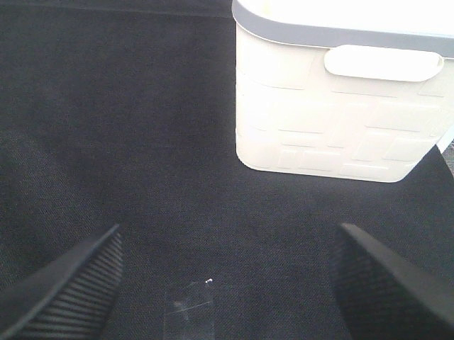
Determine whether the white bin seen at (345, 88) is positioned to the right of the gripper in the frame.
Yep.

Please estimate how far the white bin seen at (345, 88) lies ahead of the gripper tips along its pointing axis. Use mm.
219 millimetres.

